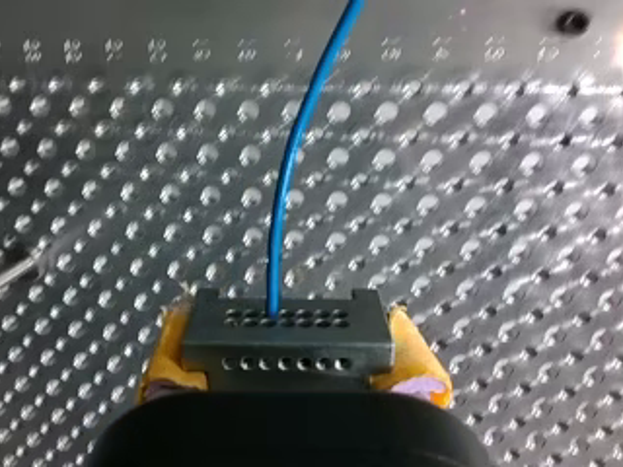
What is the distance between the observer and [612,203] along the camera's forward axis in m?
0.252

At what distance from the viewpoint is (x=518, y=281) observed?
26.9cm

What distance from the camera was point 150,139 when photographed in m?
0.269

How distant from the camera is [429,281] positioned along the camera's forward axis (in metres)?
0.275

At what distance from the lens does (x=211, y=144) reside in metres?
0.266

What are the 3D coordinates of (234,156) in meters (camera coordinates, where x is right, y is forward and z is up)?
(-0.035, 0.266, 0.035)

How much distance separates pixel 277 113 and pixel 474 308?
0.127m

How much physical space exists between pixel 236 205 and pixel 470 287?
114mm

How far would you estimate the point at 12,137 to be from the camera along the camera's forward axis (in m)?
0.278

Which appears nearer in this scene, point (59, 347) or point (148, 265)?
point (148, 265)

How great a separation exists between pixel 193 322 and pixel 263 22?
0.165 m

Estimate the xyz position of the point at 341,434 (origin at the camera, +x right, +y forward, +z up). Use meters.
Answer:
(0.004, 0.076, -0.026)

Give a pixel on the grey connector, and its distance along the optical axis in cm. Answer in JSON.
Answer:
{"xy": [287, 337], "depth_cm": 11.3}

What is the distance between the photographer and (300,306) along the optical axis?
124 millimetres

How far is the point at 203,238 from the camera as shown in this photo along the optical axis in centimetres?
28.2

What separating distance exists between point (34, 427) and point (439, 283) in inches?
9.91

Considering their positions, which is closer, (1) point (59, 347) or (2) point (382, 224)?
(2) point (382, 224)

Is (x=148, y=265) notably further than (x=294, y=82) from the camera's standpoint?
Yes
